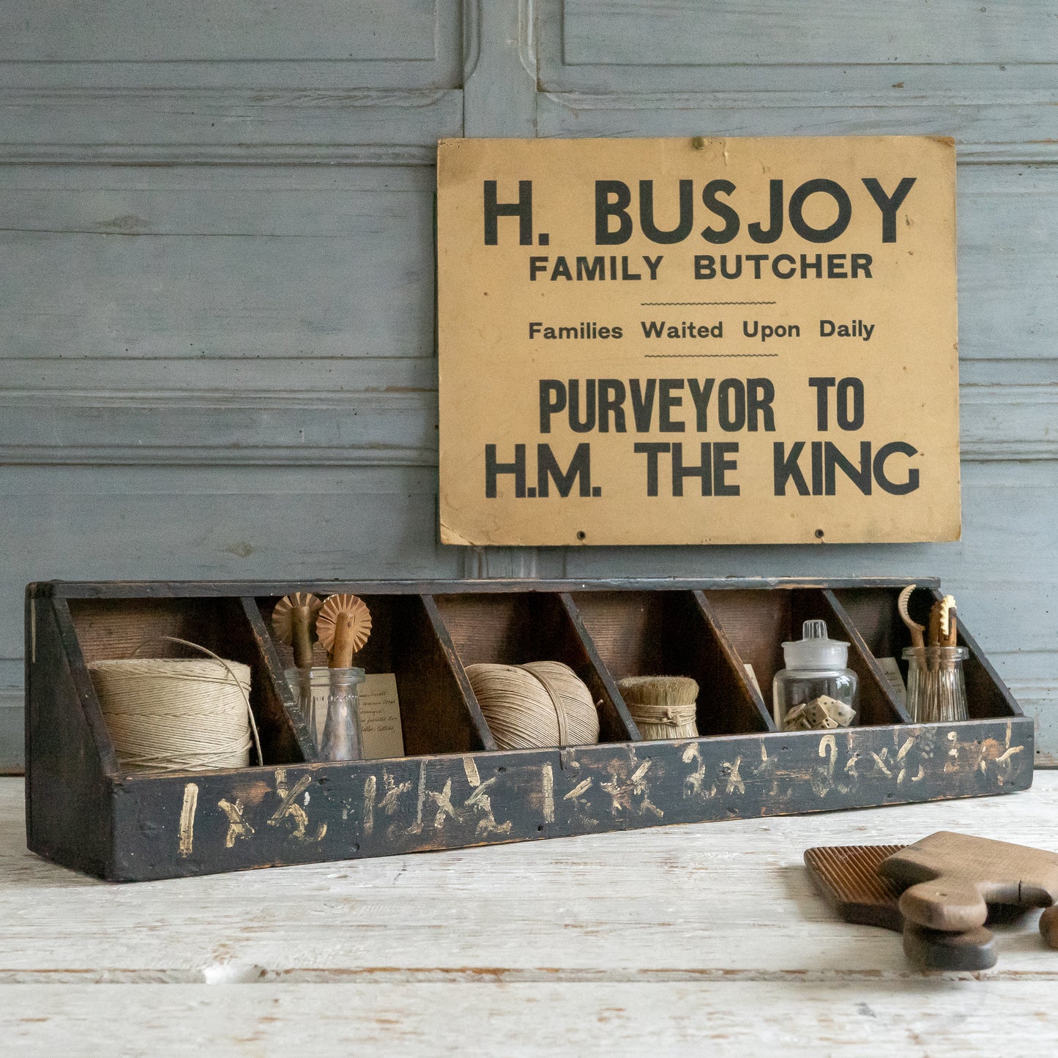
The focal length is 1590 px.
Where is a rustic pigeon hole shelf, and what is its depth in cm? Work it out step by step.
Pixel: (463, 742)
Opposite edges: (25, 734), (1010, 697)
Size in pixels = √((1010 − 25)² + (734 − 697)²) = 986 px
Physical size ≈ 76.7 cm
Distance from the camera = focal length × physical size / size in pixels = 1590 × 76.7 / 986 = 123.7 cm
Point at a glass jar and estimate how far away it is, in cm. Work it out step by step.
Pixel: (813, 682)
Opposite edges: (810, 729), (820, 621)
Size in pixels = √((820 − 810)² + (729 − 621)²) = 108 px
Physical size ≈ 9.3 cm
Distance from the camera = focal length × physical size / size in pixels = 1590 × 9.3 / 108 = 136.9 cm
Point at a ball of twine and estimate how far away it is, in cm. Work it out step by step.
Pixel: (177, 711)
Opposite edges: (99, 696), (255, 728)
Size in pixels = √((255 − 99)² + (728 − 696)²) = 159 px
Physical size ≈ 11.3 cm
Distance from the camera = focal length × physical size / size in pixels = 1590 × 11.3 / 159 = 113.0 cm
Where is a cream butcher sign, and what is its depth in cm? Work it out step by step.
Pixel: (699, 340)
Opposite edges: (441, 344), (953, 340)
Size in pixels = √((953 − 441)² + (344 − 340)²) = 512 px
Physical size ≈ 50.4 cm
Distance from the camera = focal length × physical size / size in pixels = 1590 × 50.4 / 512 = 156.5 cm
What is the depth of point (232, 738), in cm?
114.2
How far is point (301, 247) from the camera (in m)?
1.578
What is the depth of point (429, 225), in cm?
158.5
